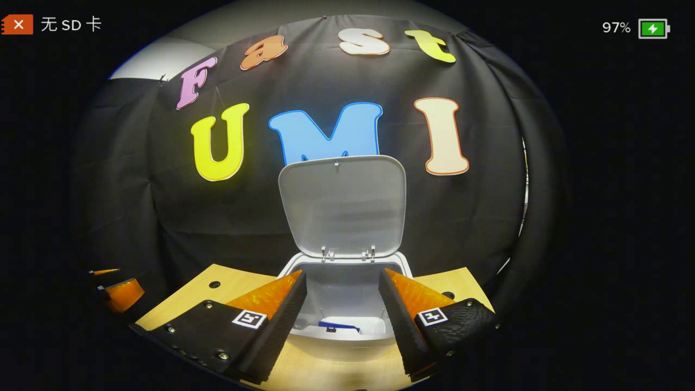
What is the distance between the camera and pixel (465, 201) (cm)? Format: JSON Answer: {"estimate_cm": 51.4}
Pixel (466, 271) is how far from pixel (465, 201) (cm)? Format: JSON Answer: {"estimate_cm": 32.2}
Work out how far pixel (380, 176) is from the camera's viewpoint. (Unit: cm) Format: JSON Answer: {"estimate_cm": 23.9}
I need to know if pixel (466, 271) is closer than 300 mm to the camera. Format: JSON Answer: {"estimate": false}
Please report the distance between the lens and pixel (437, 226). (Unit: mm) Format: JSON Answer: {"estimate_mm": 545}
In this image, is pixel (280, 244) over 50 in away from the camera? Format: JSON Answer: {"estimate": false}
